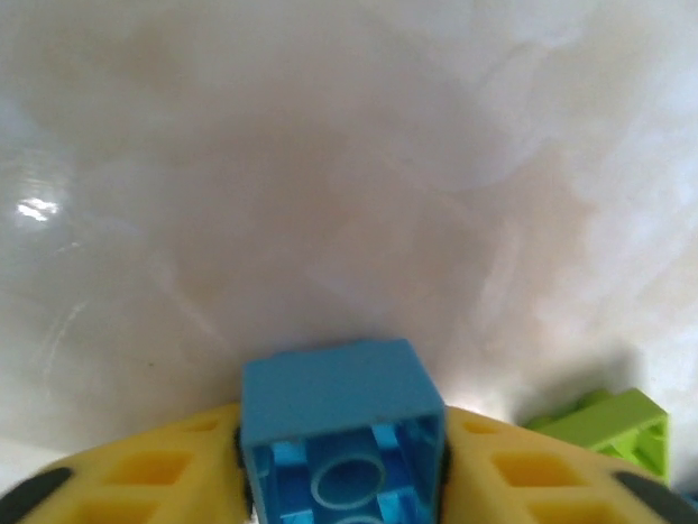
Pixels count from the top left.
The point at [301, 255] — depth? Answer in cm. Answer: 8 cm from the camera.
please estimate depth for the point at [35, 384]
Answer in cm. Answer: Its depth is about 8 cm.
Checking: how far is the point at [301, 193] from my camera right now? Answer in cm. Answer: 7 cm.
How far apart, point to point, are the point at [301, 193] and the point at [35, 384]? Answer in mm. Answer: I'd say 59 mm.
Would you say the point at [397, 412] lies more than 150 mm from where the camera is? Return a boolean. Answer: False
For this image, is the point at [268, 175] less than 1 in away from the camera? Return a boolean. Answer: False
